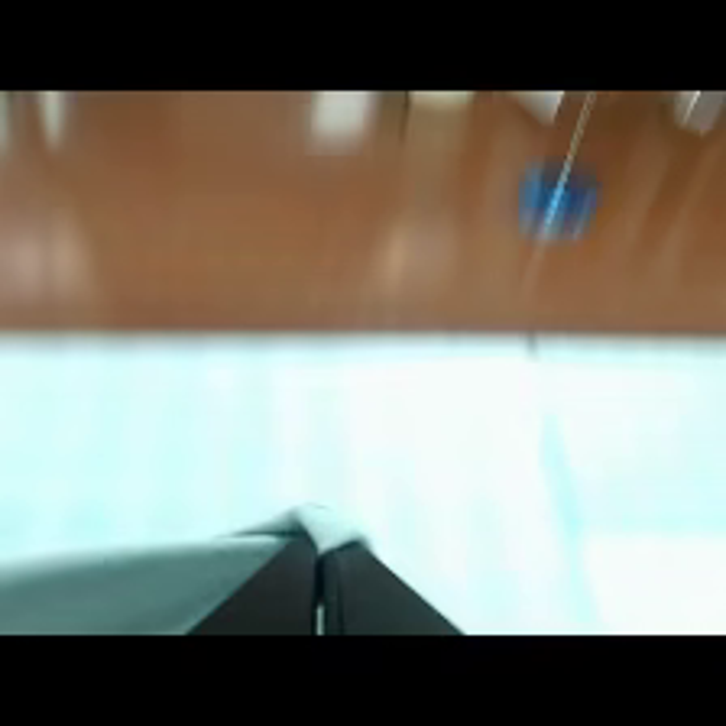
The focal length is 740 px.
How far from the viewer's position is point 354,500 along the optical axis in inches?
29.96

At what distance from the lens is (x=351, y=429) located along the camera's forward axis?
81.8cm

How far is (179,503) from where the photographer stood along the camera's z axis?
2.474 ft

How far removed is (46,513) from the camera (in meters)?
0.74

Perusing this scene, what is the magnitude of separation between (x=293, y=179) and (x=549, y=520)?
1.649 ft

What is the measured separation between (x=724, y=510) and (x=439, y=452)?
0.977 feet

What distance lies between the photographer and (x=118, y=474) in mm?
774

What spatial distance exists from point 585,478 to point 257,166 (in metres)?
0.53

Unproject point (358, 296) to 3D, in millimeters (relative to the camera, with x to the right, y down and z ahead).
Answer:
(53, -133, 913)

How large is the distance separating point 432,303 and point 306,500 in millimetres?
314

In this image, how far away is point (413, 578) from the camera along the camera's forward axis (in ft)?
2.33

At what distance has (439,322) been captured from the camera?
912 mm

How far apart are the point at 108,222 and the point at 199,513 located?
39.5cm

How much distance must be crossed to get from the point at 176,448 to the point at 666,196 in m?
0.68

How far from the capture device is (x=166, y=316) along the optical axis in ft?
2.94

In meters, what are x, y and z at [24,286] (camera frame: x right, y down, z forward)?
(-0.348, -0.141, 0.892)

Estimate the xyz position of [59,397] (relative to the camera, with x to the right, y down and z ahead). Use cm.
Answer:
(-28.5, -0.9, 83.2)

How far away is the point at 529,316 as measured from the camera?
919 millimetres
